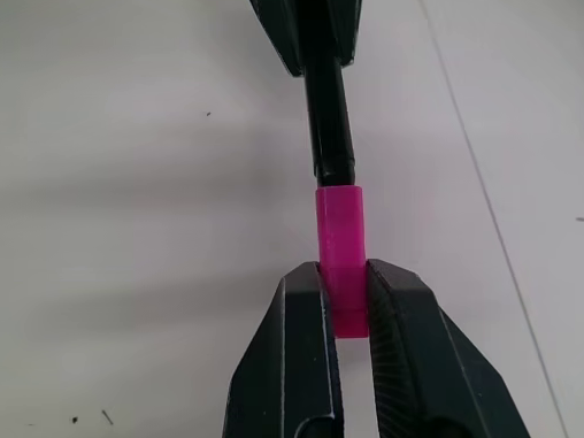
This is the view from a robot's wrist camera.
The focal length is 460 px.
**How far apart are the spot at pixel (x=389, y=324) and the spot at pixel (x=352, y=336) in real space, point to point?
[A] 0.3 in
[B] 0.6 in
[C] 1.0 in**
[C]

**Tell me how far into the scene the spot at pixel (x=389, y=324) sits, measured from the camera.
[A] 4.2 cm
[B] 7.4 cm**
[B]

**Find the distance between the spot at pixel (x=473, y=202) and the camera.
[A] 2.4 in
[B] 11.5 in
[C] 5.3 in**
[B]

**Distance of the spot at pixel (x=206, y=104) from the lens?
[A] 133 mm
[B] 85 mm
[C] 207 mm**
[C]

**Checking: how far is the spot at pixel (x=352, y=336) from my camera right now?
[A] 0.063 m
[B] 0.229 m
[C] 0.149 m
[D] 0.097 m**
[D]

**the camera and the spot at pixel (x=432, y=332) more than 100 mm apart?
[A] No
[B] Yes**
[A]

